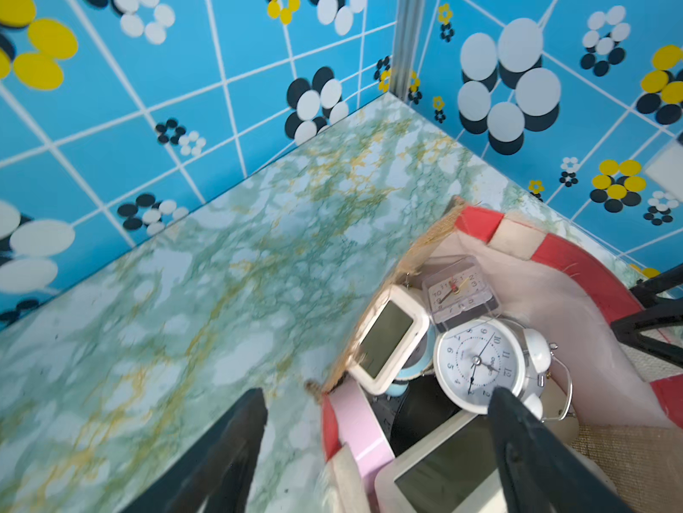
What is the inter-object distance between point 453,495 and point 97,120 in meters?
0.508

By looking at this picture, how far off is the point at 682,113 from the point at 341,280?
0.526m

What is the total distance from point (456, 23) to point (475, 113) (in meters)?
0.162

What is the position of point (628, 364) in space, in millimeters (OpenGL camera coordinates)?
(229, -81, -210)

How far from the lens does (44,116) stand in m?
0.335

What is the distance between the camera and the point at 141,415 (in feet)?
1.259

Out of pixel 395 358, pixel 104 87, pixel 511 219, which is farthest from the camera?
pixel 104 87

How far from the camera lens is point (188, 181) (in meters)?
0.493

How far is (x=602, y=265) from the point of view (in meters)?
0.206

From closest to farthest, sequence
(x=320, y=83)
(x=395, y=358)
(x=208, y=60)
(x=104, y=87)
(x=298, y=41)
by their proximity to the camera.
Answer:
1. (x=395, y=358)
2. (x=104, y=87)
3. (x=208, y=60)
4. (x=298, y=41)
5. (x=320, y=83)

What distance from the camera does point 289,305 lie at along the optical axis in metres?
0.442

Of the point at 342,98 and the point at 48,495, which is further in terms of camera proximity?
the point at 342,98

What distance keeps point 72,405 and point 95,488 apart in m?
0.096

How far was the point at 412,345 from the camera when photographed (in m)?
0.260

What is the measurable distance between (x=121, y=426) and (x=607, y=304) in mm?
523

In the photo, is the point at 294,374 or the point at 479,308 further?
the point at 294,374

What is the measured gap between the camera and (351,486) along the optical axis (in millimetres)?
169

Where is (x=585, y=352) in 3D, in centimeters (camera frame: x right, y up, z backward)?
(21.8, -8.0, -23.8)

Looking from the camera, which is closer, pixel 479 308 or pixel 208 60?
pixel 479 308

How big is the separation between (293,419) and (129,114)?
1.355 feet

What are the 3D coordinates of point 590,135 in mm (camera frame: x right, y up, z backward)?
(421, 192, -435)

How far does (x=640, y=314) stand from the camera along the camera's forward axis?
0.562ft

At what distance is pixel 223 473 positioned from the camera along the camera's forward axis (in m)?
0.075
